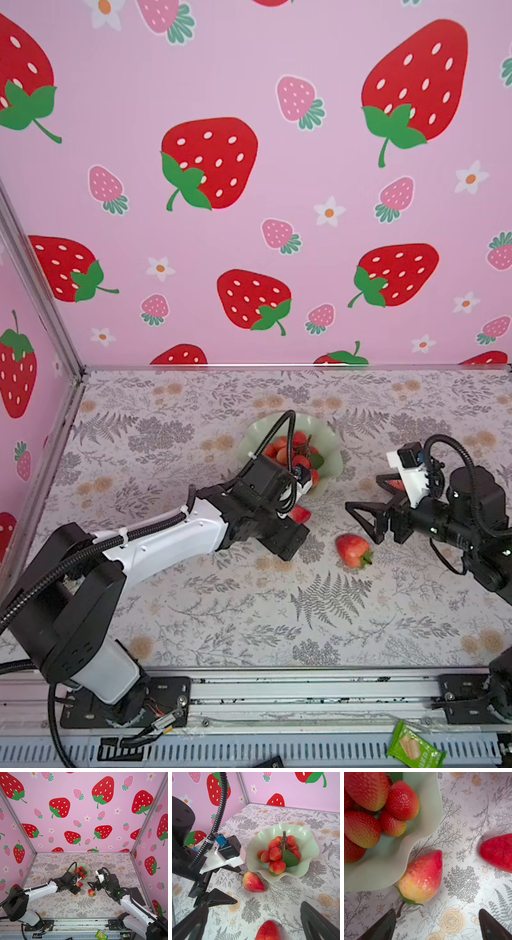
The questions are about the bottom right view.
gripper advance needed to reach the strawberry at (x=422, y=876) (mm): 22
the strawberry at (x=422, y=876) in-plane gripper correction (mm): left: 16 and up: 27
